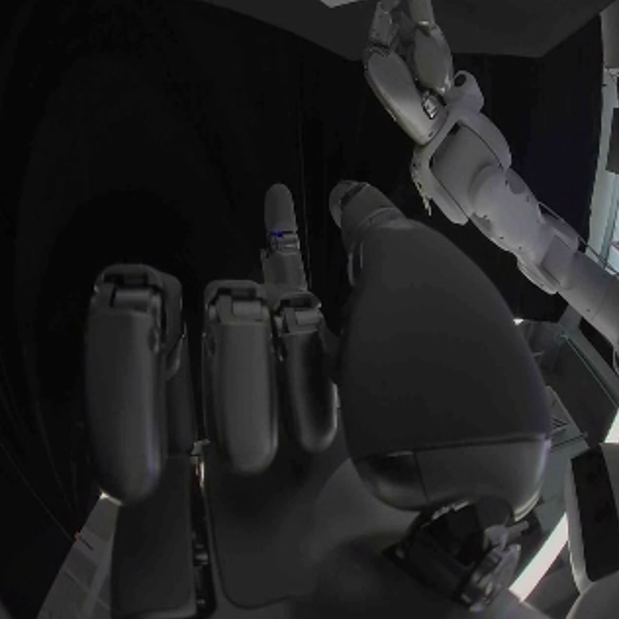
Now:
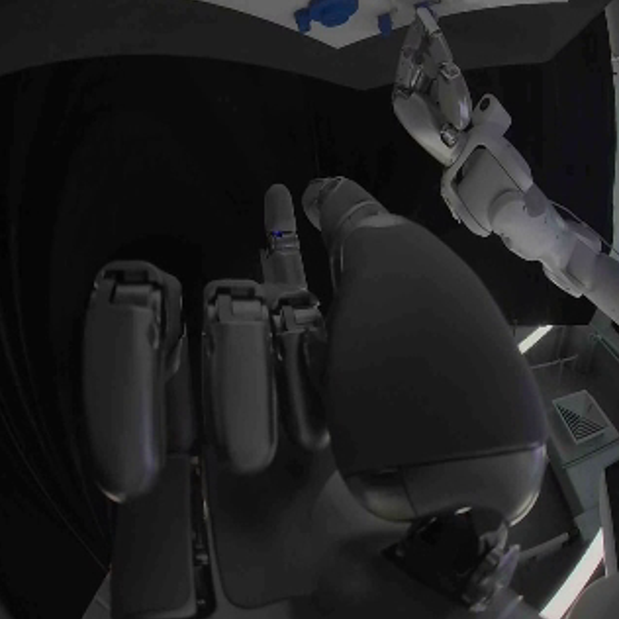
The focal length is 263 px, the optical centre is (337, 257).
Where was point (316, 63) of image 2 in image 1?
[307, 21]
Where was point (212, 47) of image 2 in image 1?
out of view
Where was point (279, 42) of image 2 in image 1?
out of view
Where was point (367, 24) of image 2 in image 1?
out of view
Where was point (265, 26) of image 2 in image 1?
out of view
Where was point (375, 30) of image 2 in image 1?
out of view
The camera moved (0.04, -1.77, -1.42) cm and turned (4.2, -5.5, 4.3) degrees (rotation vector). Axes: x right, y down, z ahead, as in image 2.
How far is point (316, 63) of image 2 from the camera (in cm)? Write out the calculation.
Same point in image 1: (307, 21)
Lens distortion: too large to triangulate
Depth: about 49.8 cm
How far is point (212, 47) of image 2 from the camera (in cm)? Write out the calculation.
Same point in image 1: out of view, so can't triangulate
Depth: about 30.9 cm
